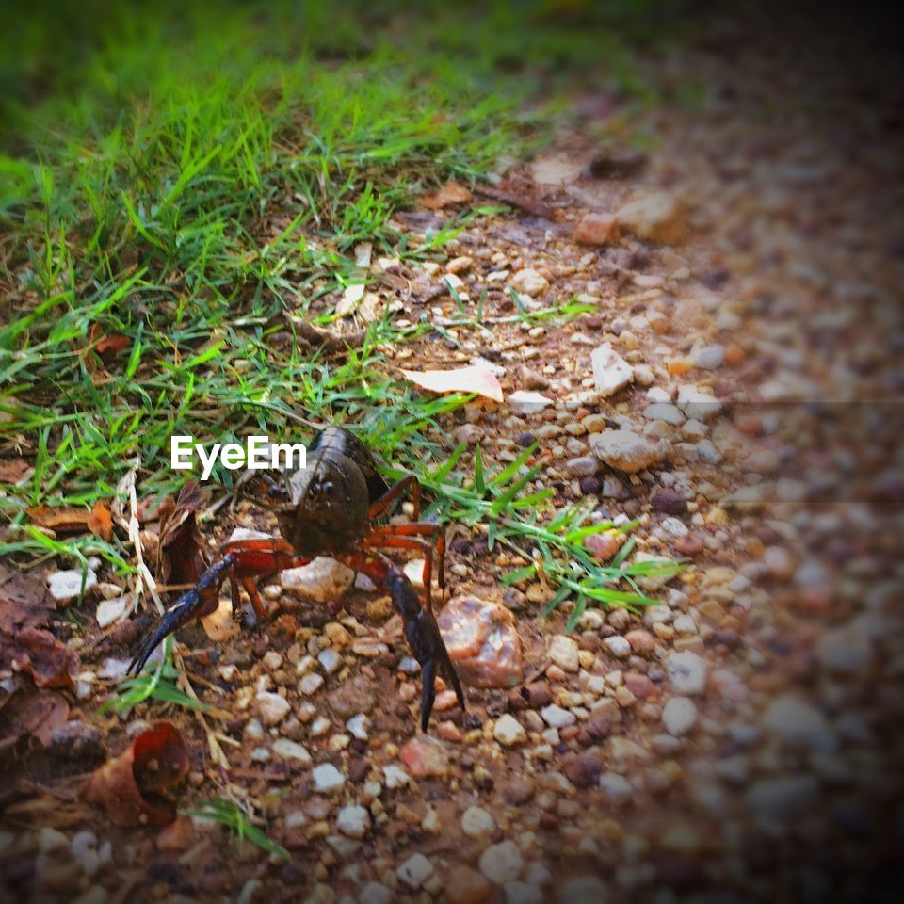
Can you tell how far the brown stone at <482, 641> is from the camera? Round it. Approximately 31 cm.
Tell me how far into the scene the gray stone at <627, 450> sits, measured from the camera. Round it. Approximately 35 cm.
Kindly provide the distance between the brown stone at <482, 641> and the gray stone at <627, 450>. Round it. Approximately 8 cm.
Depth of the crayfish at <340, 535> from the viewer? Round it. Approximately 32 cm.
